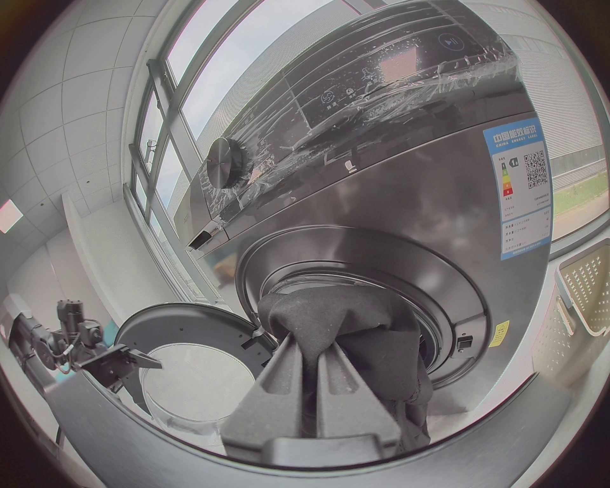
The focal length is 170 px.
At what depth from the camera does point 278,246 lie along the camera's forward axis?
20.8 cm

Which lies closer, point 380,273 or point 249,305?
point 380,273

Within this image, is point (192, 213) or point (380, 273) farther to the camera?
point (192, 213)

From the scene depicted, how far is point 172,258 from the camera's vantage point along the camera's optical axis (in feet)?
8.469

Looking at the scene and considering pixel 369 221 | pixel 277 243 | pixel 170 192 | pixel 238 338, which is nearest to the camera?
pixel 369 221

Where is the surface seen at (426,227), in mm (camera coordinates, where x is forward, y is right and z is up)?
(116, 99, 14)

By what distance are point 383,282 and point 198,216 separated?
0.958 ft

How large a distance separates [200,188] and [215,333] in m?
0.289

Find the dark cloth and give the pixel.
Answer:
(356,336)

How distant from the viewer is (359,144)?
0.108 metres

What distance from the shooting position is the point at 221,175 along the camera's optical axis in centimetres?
17.0

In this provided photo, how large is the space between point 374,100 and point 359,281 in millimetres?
170

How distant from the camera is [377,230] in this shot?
0.456 ft

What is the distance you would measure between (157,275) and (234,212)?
3.883 metres

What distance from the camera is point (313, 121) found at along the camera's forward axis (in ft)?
0.363

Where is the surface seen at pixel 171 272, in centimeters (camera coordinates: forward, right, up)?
(275.5, -271.4, -57.3)

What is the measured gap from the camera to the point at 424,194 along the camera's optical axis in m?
0.106

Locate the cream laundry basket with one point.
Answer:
(581, 298)

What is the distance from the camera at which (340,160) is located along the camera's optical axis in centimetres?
12.1
